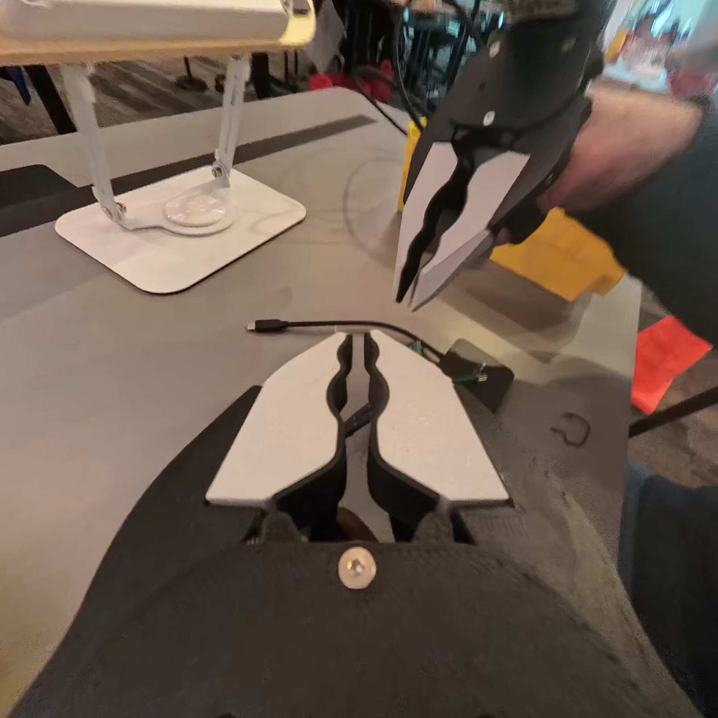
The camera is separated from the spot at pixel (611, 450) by 26 centimeters.
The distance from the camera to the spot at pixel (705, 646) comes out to 18 centimeters.
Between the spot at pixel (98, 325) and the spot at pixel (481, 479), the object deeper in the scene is the spot at pixel (98, 325).
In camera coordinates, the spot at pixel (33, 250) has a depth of 28 centimeters.
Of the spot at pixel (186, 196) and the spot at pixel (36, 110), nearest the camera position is the spot at pixel (186, 196).
